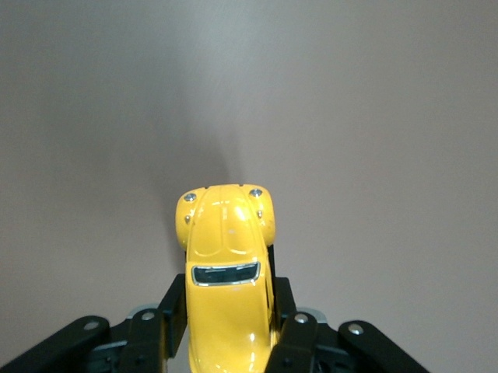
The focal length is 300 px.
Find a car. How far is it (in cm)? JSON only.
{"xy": [226, 272], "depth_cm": 12.8}
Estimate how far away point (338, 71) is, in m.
0.259
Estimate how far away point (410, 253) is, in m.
0.265
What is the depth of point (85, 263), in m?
0.226
